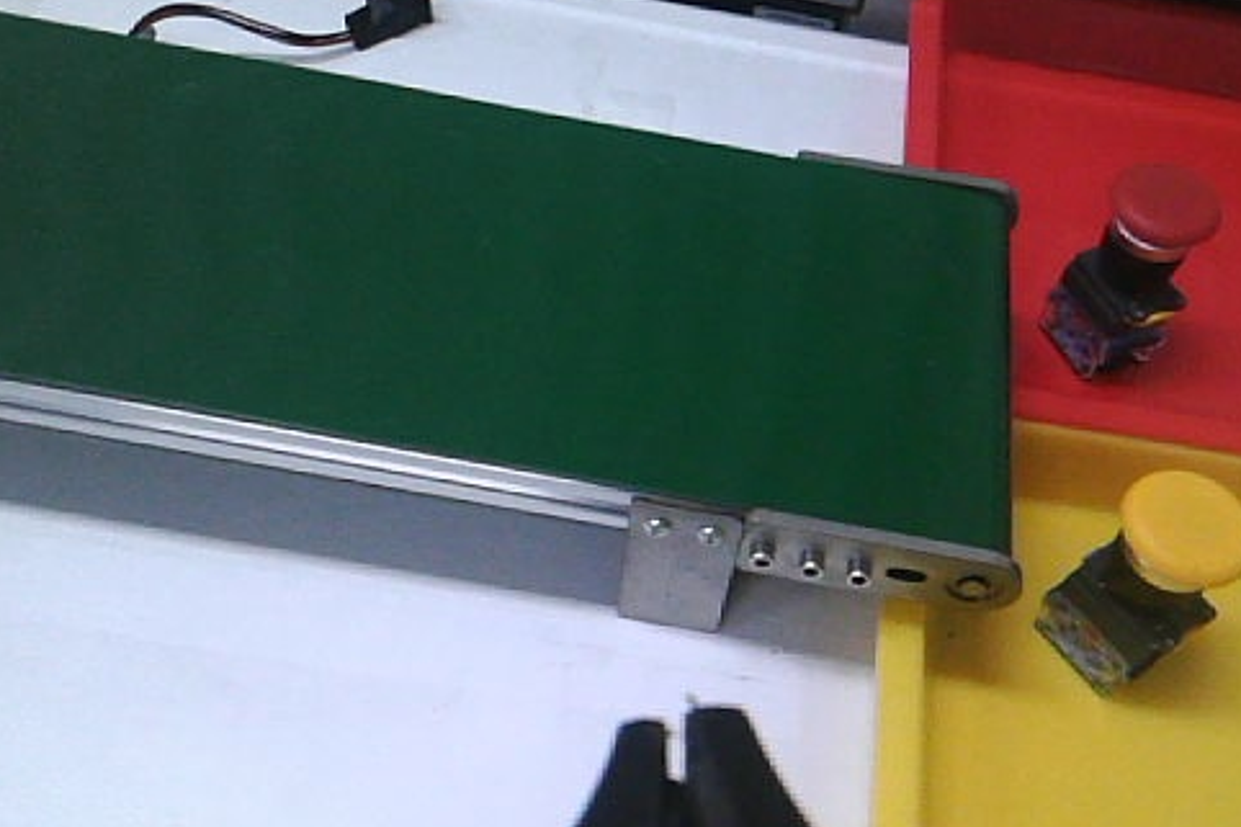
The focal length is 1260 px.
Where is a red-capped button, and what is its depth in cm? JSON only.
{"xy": [1170, 212], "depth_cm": 43.3}
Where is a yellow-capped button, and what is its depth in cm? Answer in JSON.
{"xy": [1185, 529], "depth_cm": 36.0}
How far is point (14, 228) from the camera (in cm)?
39.2
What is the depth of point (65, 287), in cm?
38.1
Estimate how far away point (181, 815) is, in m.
0.367
